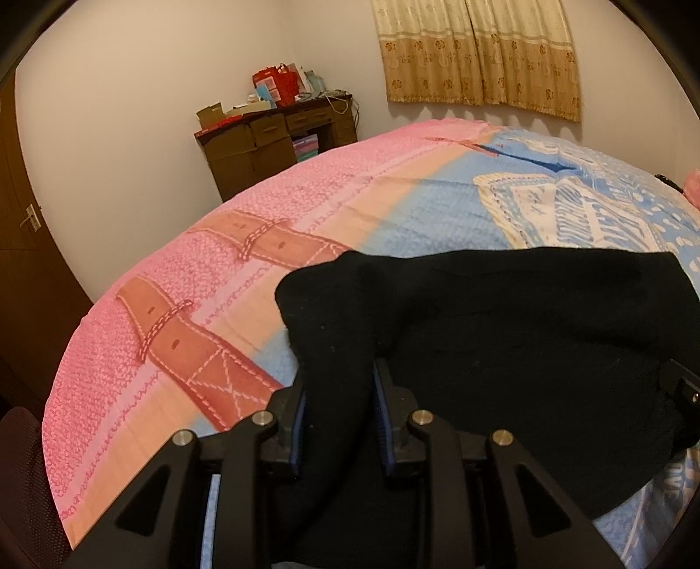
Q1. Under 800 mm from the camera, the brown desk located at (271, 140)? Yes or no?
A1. no

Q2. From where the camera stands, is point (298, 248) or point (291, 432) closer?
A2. Point (291, 432), by the look of it.

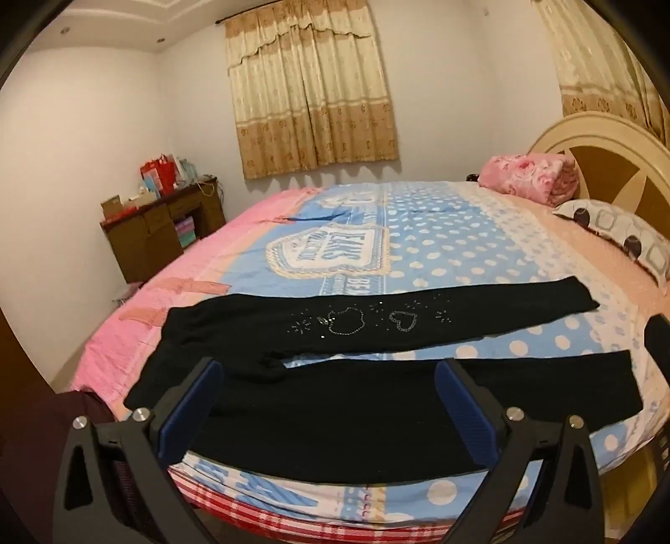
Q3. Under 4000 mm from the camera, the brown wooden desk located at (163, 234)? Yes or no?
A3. yes

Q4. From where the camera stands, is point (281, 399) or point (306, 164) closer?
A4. Point (281, 399), by the look of it.

